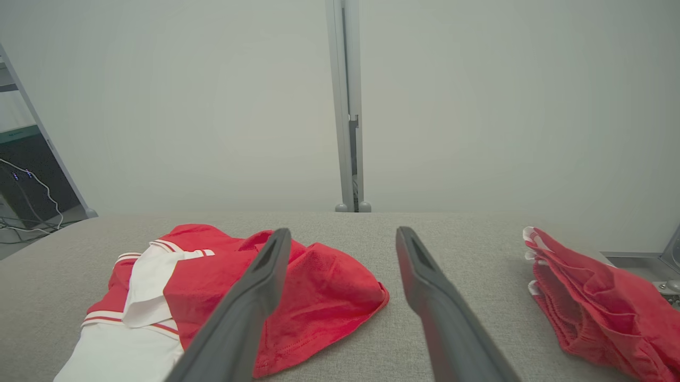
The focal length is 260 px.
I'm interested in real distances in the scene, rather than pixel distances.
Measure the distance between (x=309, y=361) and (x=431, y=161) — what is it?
63.4cm

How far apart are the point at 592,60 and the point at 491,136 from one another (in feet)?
0.849

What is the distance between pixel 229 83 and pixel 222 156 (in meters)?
0.214

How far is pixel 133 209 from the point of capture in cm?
95.8

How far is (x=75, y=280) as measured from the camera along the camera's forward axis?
0.376 metres

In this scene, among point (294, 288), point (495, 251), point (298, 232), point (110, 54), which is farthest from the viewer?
point (110, 54)

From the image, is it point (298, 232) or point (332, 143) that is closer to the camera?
point (298, 232)

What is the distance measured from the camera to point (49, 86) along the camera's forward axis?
0.759m

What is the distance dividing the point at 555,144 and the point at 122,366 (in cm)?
93.6

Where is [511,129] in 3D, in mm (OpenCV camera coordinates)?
(444, -213, 662)

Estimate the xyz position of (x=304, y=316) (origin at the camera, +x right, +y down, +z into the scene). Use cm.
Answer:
(-3.3, 9.8, 24.8)

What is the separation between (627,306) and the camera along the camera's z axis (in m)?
0.190

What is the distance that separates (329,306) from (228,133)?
2.241 feet

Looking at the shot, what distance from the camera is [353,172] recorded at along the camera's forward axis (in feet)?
2.604

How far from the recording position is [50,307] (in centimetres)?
32.8

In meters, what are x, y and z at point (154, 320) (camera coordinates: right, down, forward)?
(-0.203, 0.118, 0.285)

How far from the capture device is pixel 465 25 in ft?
1.876

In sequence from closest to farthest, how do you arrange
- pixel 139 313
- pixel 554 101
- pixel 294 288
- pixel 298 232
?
pixel 294 288 → pixel 139 313 → pixel 298 232 → pixel 554 101

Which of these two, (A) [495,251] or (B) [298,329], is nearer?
(B) [298,329]

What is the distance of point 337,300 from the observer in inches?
10.17

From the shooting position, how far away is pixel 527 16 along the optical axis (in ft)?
1.788

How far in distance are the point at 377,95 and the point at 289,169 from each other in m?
0.328

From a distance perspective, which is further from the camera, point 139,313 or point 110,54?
point 110,54
